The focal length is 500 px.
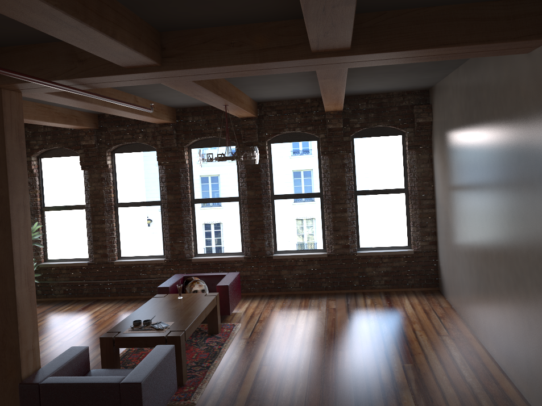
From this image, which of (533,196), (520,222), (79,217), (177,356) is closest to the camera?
(533,196)

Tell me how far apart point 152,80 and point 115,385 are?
255 centimetres

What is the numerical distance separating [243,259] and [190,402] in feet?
13.4

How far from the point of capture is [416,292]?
28.1 ft

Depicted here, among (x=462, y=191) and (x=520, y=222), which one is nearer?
(x=520, y=222)

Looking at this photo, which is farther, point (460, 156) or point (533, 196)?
point (460, 156)

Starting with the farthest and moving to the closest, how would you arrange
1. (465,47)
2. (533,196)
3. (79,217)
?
(79,217) > (533,196) > (465,47)

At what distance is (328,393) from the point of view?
5103 mm

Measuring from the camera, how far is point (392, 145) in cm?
870

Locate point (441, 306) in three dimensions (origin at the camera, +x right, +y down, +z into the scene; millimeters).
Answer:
(2560, 1562, 7668)

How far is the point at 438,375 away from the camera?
534cm

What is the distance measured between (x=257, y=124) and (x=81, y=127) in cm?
303

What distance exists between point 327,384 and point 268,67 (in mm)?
3290

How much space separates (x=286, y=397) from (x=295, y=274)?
3.91m

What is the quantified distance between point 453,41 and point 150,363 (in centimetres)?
367

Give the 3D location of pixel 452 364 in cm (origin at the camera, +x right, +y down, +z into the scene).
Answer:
(198, 176, 560)

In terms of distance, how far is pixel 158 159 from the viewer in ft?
29.6

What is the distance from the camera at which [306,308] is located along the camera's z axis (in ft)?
26.3

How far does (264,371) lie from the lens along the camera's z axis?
5717mm

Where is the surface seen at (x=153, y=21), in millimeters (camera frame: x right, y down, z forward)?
(-855, -1321, 3595)

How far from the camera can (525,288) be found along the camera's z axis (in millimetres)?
4522

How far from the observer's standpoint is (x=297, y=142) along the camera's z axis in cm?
891

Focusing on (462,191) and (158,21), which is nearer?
(158,21)
